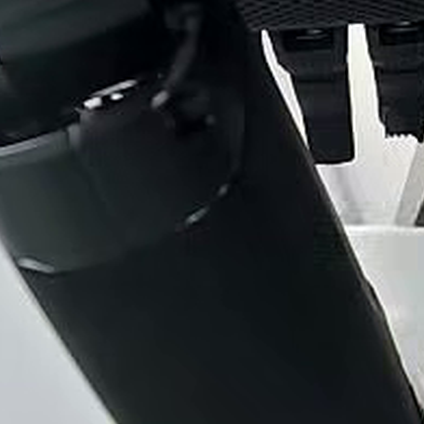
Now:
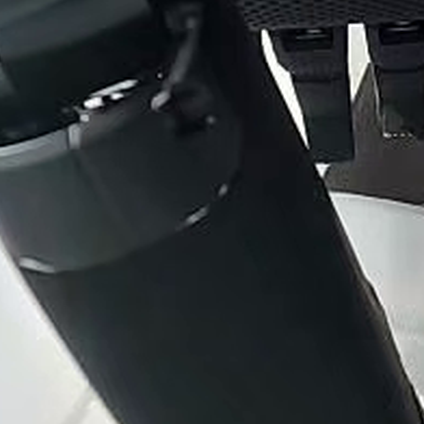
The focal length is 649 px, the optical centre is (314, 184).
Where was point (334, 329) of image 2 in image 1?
on the gripper
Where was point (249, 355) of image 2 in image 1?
on the gripper
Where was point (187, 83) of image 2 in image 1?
on the gripper
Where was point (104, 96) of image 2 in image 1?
on the gripper
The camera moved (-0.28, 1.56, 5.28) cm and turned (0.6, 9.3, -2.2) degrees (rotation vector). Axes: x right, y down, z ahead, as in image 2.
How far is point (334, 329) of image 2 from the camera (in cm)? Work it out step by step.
Match in image 1: it moves with the camera, so can't triangulate
Depth ≈ 7.0 cm
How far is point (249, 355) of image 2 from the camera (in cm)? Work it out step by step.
Match in image 1: it moves with the camera, so can't triangulate
Depth ≈ 6.7 cm
